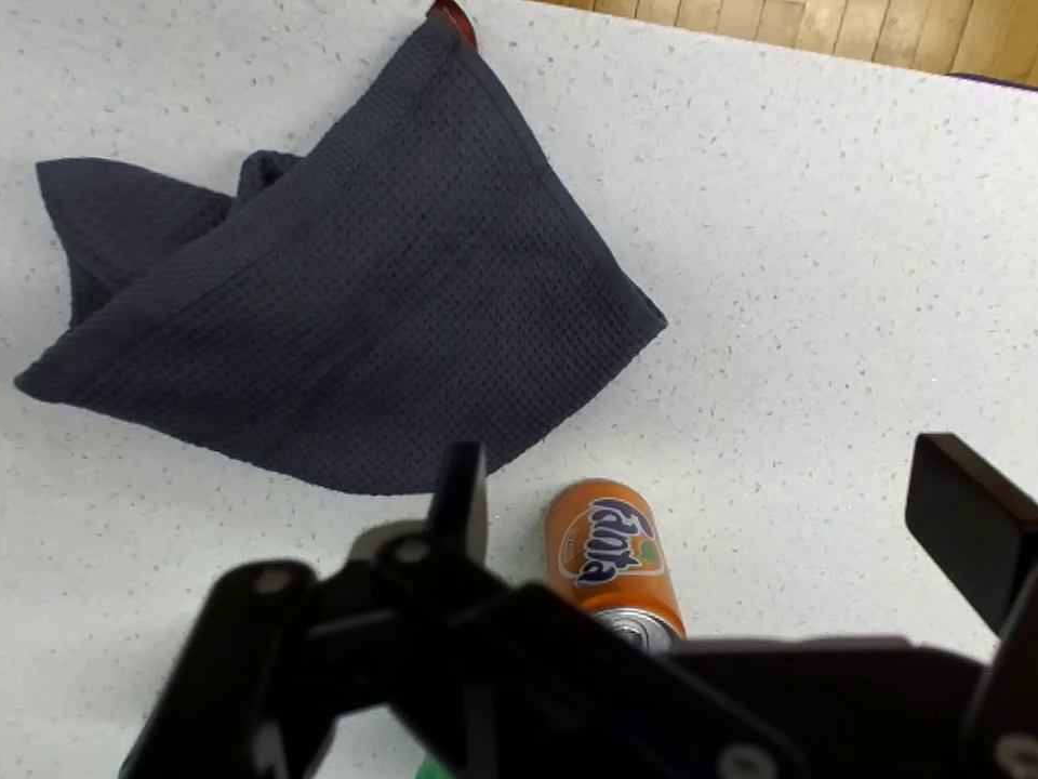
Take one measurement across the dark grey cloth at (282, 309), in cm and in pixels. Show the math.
True size ≈ 22.2 cm
Opposite edges: (46, 399), (572, 200)
Size in pixels = sqrt((572 - 46)^2 + (399 - 200)^2) = 562 px
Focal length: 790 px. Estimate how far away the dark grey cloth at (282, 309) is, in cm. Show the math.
Distance from the camera = focal length * true size / size in pixels = 790 * 22.2 / 562 = 31.2 cm
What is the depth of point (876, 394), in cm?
38.8
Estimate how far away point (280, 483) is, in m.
0.40
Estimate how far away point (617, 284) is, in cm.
33.7
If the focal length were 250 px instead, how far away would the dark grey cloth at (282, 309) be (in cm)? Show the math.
Distance from the camera = focal length * true size / size in pixels = 250 * 22.2 / 562 = 9.9 cm
